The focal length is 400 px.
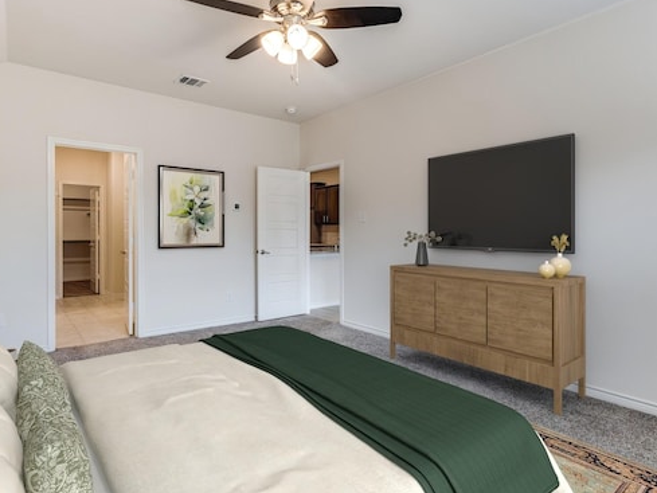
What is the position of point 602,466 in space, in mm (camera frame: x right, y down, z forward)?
(1392, 1127, 2165)

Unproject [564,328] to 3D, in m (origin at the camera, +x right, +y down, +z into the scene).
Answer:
(1.57, 0.55, 2.81)

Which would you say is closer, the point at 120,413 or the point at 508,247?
the point at 120,413

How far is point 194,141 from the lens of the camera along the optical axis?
4774mm

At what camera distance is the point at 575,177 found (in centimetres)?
310

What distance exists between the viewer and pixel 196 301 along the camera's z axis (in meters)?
4.82

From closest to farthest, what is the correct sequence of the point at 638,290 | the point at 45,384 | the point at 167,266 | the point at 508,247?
the point at 45,384, the point at 638,290, the point at 508,247, the point at 167,266

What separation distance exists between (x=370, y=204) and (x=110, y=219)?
526 centimetres

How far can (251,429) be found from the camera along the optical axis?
1.29 m

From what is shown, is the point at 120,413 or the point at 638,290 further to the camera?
the point at 638,290

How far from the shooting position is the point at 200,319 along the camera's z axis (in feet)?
15.9

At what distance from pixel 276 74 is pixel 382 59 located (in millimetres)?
1037

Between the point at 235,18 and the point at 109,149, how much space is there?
2.25 meters

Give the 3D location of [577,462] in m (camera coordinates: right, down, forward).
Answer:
(1.28, 1.13, 2.19)

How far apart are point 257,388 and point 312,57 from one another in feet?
7.11

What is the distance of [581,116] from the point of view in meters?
3.09

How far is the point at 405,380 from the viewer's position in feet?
5.74

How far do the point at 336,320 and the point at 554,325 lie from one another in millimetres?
2965

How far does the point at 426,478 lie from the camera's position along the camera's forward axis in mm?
1118

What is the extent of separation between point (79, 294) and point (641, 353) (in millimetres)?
8306

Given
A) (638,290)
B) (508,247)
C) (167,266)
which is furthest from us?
(167,266)

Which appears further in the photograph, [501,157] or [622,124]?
[501,157]

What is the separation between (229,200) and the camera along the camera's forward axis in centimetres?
509
